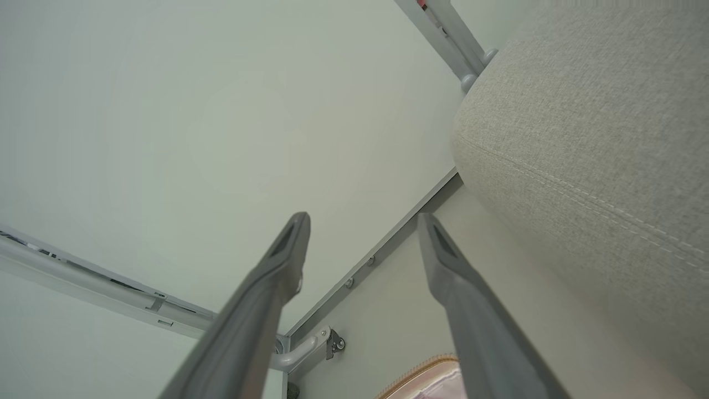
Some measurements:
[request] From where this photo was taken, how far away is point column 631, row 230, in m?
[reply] I'd estimate 0.169 metres.
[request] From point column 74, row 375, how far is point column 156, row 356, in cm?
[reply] About 15.2 centimetres, straight-line.
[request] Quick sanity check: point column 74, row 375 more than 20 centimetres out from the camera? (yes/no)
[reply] Yes
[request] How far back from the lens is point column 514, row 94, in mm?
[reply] 288 millimetres, roughly.
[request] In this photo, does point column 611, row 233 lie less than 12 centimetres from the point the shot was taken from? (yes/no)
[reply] No
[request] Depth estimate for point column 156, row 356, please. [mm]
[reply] Looks like 616 millimetres.
